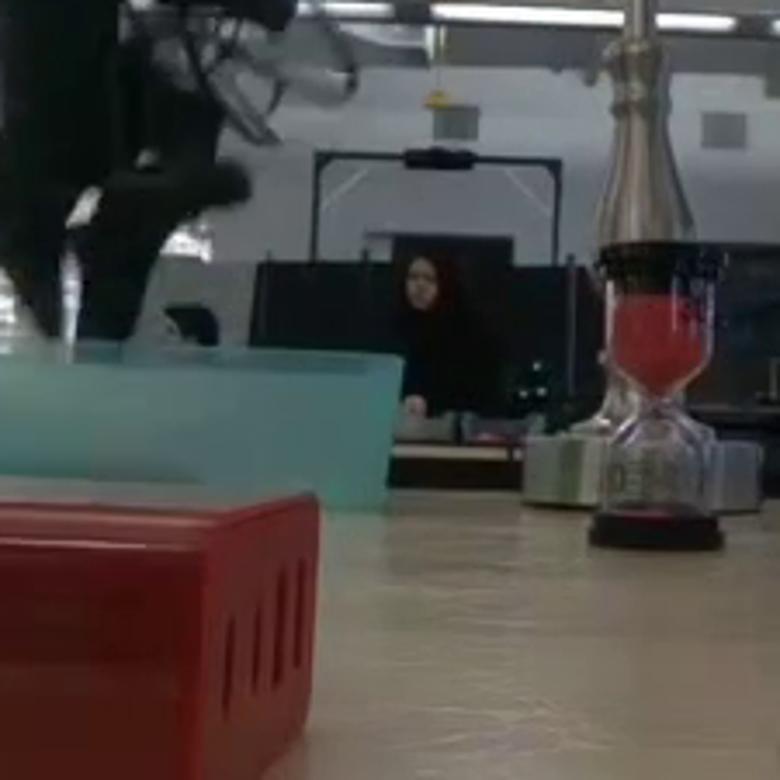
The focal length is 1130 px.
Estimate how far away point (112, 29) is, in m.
0.500
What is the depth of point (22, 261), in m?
0.540
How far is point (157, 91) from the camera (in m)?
0.527
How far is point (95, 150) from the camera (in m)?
0.503
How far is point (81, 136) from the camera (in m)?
0.498
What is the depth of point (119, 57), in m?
0.506
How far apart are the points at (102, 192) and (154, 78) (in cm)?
8.1
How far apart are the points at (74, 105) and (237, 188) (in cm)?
8.0
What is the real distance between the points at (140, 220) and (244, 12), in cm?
12.6
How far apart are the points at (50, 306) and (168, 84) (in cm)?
12.3
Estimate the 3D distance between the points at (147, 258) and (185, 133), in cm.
6.8
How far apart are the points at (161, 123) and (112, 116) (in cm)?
2.8
